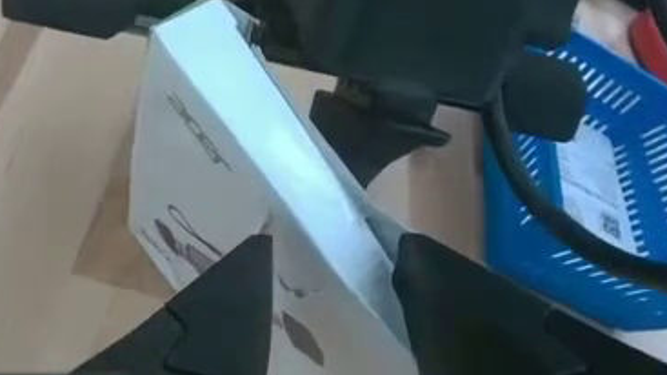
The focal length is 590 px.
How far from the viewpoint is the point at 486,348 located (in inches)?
2.95

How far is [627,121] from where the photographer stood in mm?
351

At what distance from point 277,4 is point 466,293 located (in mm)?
98

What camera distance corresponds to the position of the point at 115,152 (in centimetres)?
19.5

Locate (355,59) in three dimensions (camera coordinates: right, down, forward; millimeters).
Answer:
(5, -30, 136)

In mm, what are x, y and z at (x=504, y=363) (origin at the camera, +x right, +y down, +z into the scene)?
(19, 20, 71)

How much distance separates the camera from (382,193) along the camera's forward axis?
25.2 cm

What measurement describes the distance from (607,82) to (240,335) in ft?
1.084

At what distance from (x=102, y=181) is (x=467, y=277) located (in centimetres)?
13.9

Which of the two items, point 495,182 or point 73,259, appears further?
point 495,182

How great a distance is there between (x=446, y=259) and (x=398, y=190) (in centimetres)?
16.2

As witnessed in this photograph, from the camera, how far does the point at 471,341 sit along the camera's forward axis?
0.259 feet

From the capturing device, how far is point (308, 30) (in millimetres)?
137

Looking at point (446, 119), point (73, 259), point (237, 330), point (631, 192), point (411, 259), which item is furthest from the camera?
point (631, 192)

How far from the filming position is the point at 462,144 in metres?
0.295

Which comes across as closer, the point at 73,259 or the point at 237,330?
the point at 237,330

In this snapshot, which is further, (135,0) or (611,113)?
(611,113)

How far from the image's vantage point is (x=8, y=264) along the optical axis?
162mm

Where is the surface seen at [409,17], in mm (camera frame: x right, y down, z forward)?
(17, -38, 131)

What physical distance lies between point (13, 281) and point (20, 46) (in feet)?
0.277

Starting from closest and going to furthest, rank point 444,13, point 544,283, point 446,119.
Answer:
point 444,13, point 544,283, point 446,119

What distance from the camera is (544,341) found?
0.070 meters

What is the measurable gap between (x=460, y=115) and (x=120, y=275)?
0.192m
